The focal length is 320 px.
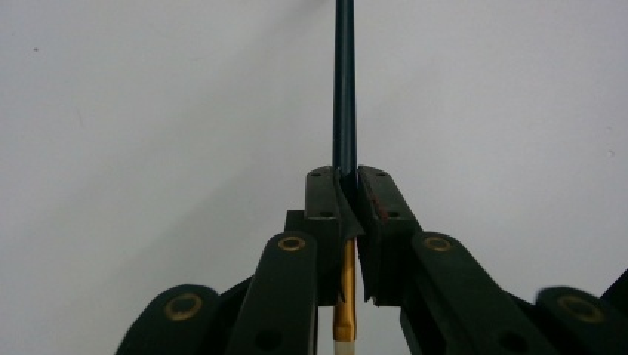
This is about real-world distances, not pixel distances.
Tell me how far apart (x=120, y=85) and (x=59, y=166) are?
6.3 cm

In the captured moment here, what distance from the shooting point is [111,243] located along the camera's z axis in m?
0.193

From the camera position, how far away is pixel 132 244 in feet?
0.636

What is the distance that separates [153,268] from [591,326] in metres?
0.202

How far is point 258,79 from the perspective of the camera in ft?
0.683

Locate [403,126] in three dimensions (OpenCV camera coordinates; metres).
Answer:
(0.057, -0.033, 0.207)

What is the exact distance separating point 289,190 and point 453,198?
0.341 ft

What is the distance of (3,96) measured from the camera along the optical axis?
20.2 centimetres

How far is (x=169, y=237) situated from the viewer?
19.5 centimetres

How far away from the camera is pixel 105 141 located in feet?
0.658

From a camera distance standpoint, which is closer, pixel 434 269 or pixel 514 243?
pixel 434 269

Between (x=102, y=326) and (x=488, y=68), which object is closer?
(x=102, y=326)

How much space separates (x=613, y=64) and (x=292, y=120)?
220 mm

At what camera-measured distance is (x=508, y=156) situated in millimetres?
207

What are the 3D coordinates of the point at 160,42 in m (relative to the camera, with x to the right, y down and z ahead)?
(-0.101, -0.089, 0.209)

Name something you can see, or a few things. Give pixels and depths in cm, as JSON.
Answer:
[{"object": "thin brush", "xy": [344, 95], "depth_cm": 10.8}]

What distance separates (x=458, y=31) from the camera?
0.215 metres

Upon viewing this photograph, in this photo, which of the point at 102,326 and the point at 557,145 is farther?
the point at 557,145
